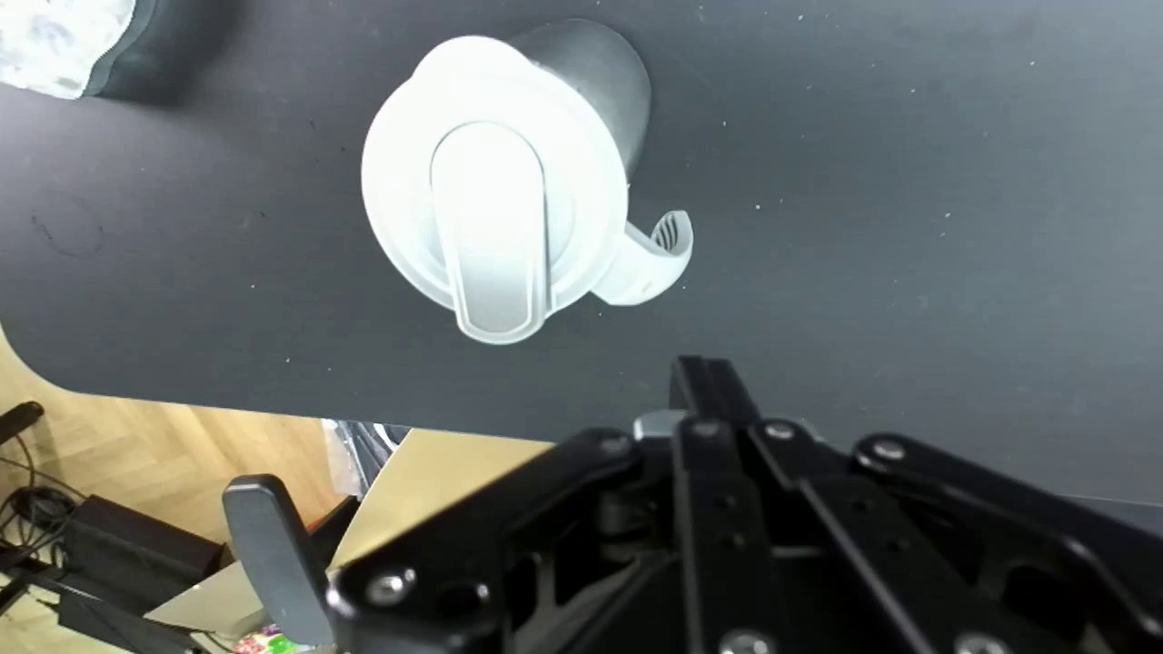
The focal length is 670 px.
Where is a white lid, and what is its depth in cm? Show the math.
Location: (494, 175)
Edge pixels: (392, 94), (597, 283)
Size in the image = √((597 - 392)² + (283 - 94)²) = 279 px
Real size ≈ 8.8 cm
Distance from the camera = focal length × real size / size in the image = 670 × 8.8 / 279 = 21.1 cm
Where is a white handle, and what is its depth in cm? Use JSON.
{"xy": [651, 260], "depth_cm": 24.5}
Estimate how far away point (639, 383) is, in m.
0.514
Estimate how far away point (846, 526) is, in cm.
9.3
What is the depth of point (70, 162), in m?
0.483
